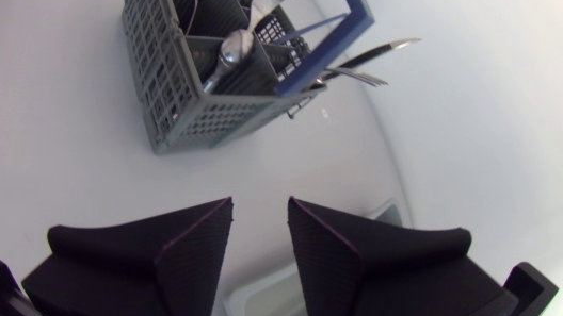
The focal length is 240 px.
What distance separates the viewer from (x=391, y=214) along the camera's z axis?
416mm

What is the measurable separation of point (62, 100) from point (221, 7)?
0.192 m

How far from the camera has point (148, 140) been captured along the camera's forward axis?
0.214 metres

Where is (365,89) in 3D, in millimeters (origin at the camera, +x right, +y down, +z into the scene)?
(249, -196, 665)

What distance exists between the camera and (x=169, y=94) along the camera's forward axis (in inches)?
6.71

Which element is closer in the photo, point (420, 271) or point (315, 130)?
point (420, 271)

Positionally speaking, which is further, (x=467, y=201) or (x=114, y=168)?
(x=467, y=201)

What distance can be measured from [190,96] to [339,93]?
44.3 cm

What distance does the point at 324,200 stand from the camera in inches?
14.47

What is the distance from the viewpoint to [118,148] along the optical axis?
19.0 cm

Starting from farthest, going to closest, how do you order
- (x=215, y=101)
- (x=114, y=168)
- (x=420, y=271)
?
(x=114, y=168)
(x=215, y=101)
(x=420, y=271)

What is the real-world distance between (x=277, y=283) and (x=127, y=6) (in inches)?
14.64

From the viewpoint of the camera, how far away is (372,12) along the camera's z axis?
59.3cm

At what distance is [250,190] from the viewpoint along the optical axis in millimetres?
280

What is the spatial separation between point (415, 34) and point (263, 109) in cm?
58.0

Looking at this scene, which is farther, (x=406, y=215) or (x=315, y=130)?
(x=406, y=215)

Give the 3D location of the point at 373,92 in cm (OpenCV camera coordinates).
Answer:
(27.0, -18.7, 65.0)

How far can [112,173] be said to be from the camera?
18.0cm

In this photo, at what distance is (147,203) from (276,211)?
155 millimetres

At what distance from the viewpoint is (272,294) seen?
0.247 m

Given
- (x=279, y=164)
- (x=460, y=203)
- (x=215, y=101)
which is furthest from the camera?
(x=460, y=203)

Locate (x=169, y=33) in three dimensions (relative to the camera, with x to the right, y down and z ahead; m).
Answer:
(-0.083, -0.093, 0.150)

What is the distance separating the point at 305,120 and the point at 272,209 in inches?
6.83
